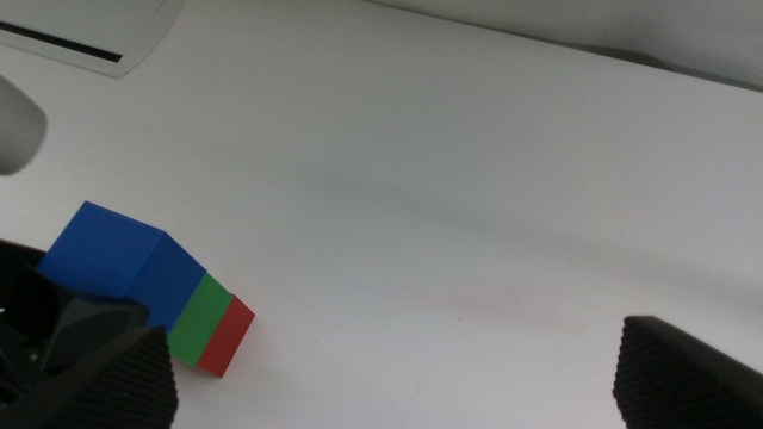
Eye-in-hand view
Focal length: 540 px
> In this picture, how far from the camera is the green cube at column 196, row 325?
~32.7 centimetres.
